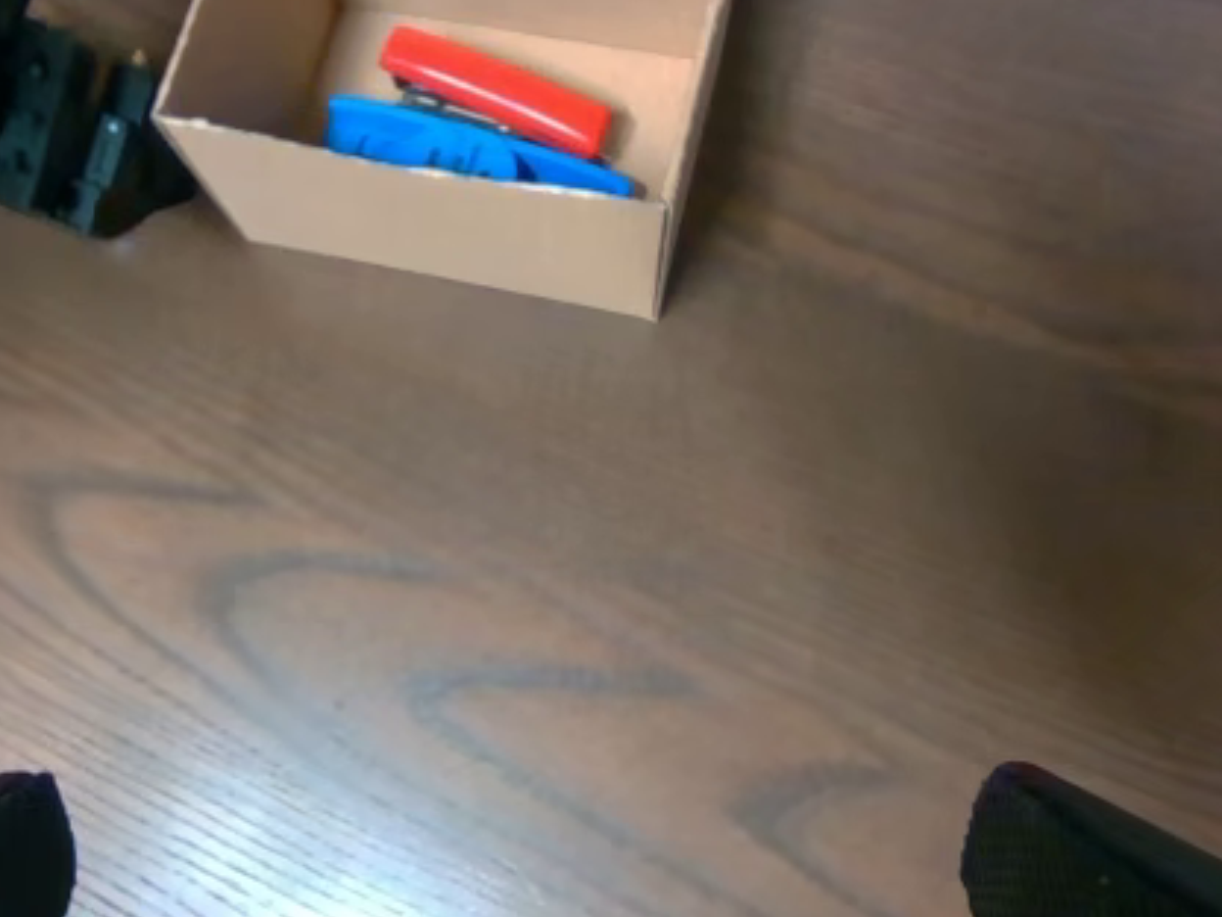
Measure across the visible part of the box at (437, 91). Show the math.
True size ≈ 20.1 cm
Endpoints: (179, 41), (698, 143)
Size in pixels = sqrt((698 - 179)^2 + (143 - 41)^2) = 529 px
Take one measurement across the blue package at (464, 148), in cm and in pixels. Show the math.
True size ≈ 13.4 cm
Endpoints: (329, 121), (629, 181)
Size in pixels = sqrt((629 - 329)^2 + (181 - 121)^2) = 306 px
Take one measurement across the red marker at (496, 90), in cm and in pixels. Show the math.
True size ≈ 10.0 cm
Endpoints: (389, 44), (604, 138)
Size in pixels = sqrt((604 - 389)^2 + (138 - 44)^2) = 235 px
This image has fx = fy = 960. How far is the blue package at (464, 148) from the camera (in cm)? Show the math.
Depth = focal length * true size / size in pixels = 960 * 13.4 / 306 = 42.0 cm
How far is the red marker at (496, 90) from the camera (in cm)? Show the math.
Depth = focal length * true size / size in pixels = 960 * 10.0 / 235 = 40.9 cm
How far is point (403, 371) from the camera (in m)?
0.417
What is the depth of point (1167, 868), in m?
0.070
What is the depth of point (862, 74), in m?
0.428
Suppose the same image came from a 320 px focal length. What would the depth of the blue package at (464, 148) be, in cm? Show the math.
Depth = focal length * true size / size in pixels = 320 * 13.4 / 306 = 14.0 cm
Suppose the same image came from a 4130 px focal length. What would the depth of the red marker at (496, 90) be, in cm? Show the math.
Depth = focal length * true size / size in pixels = 4130 * 10.0 / 235 = 175.7 cm
